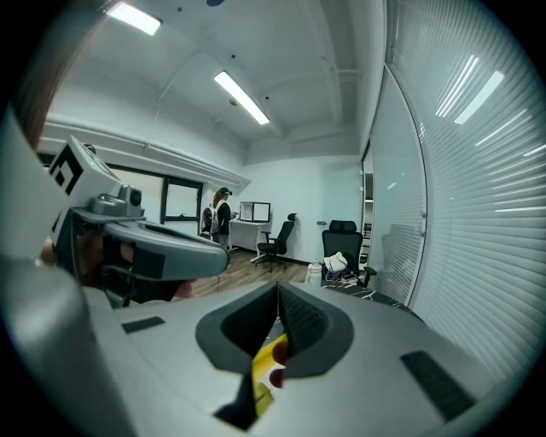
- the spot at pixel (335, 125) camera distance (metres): 2.51
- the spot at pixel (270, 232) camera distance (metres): 3.16
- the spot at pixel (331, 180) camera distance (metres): 2.52
